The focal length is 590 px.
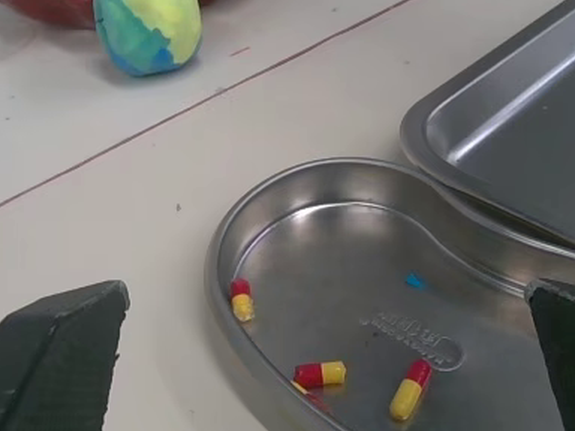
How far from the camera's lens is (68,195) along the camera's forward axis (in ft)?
0.98

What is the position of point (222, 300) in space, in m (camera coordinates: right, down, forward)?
(-0.023, 0.031, 0.211)

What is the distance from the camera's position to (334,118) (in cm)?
33.0

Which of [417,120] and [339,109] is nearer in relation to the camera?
[417,120]

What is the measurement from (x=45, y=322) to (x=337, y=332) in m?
0.16

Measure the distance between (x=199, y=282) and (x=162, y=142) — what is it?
112 millimetres

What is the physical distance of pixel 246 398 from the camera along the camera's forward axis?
202mm

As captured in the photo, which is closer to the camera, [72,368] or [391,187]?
[72,368]

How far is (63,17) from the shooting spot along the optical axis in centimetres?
42.8

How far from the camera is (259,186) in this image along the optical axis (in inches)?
10.22

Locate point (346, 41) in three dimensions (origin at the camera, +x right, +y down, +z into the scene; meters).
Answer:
(0.040, -0.116, 0.401)

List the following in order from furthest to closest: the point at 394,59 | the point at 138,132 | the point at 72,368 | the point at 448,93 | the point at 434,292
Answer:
the point at 394,59, the point at 138,132, the point at 448,93, the point at 434,292, the point at 72,368

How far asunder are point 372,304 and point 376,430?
0.184 feet

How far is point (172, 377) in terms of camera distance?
210mm

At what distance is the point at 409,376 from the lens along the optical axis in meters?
0.20

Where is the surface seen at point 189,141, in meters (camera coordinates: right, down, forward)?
(-0.053, -0.040, 0.326)

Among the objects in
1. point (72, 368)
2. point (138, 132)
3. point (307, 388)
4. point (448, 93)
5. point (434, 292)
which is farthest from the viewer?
point (138, 132)

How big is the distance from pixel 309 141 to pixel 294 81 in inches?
2.65

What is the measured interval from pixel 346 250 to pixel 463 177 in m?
0.06

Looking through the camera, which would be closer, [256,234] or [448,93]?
[256,234]

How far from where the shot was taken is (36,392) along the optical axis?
0.07 m

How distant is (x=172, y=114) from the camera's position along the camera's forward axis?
34.9 centimetres

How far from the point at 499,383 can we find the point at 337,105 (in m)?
0.19
